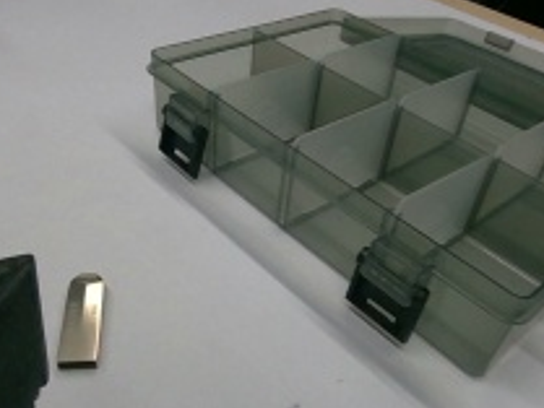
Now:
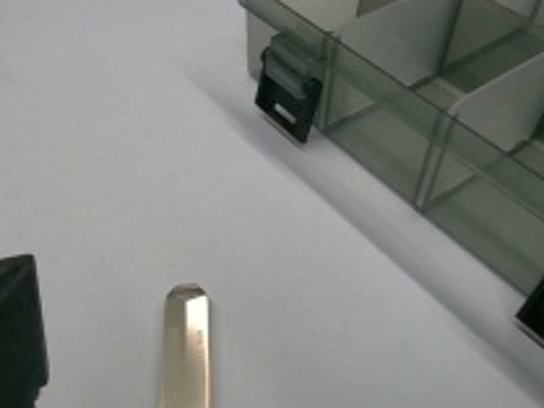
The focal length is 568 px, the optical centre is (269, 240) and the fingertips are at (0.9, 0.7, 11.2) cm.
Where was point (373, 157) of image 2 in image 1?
[251, 190]
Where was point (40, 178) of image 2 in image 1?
out of view
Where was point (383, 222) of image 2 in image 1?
[254, 236]
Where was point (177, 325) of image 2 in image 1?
[76, 301]
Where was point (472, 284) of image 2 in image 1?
[319, 279]
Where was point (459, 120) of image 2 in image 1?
[300, 152]
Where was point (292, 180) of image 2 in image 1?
[183, 205]
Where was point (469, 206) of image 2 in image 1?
[323, 226]
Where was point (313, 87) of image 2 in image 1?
[200, 133]
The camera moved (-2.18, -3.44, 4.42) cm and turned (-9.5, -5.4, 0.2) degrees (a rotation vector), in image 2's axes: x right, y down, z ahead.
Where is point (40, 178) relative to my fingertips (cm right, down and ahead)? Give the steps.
In image 1: out of view, so can't triangulate
Depth ~ 19.4 cm
Right of the camera = (x - centre x) * depth / focal length = (40 - 269) * 19.4 / 568 = -7.8 cm
Down from the camera = (y - centre y) * depth / focal length = (178 - 240) * 19.4 / 568 = -2.1 cm
Offset = (right, down, depth) - fingertips = (-7.8, -2.1, 19.4) - (0.9, 0.7, 11.2) = (-8.7, -2.8, 8.2) cm
Would the fingertips close on that exact spot? no
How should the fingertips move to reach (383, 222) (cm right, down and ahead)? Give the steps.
In image 1: (254, 236)
Lens distortion: small
Corrected for the turn = (254, 236) rotated by (9.5, 5.4, -0.2) degrees = (308, 141)
Disparity in y = 141 - 222 = -81 px
Pixels from centre = 141 - 240 = -99 px
Depth = (focal length * move down - pixels from centre * move ahead) / disparity = (568 * (-3.44) - (-99) * 4.42) / (-81) = (-1953.92 - (-437.58)) / (-81) = -1516.34 / (-81) = 18.7 cm
Right of the camera = (x - centre x) * depth / focal length = (383 - 269) * 18.7 / 568 = 3.8 cm
Down from the camera = (y - centre y) * depth / focal length = (222 - 240) * 18.7 / 568 = -0.6 cm
Offset = (right, down, depth) - fingertips = (3.8, -0.6, 18.7) - (0.9, 0.7, 11.2) = (2.9, -1.3, 7.5) cm
Would the fingertips close on that exact spot? no
